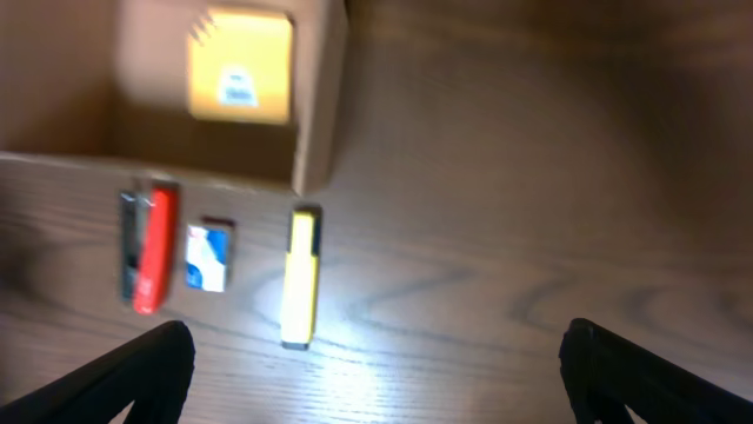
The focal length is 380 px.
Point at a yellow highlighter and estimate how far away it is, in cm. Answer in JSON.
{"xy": [301, 264], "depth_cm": 31.2}
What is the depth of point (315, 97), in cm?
21.9
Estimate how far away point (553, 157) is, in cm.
31.1
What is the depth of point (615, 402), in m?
0.07
